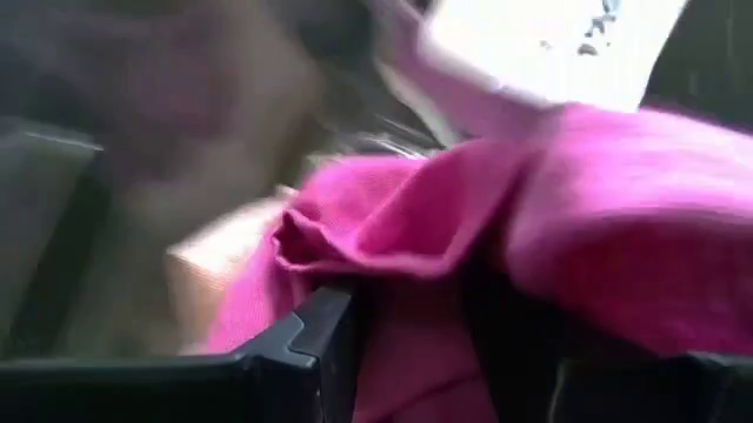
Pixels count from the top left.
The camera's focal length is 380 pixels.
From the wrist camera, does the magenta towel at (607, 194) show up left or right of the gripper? right
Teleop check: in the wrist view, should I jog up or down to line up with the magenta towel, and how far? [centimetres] up 3.5
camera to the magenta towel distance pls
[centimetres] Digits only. 6.6
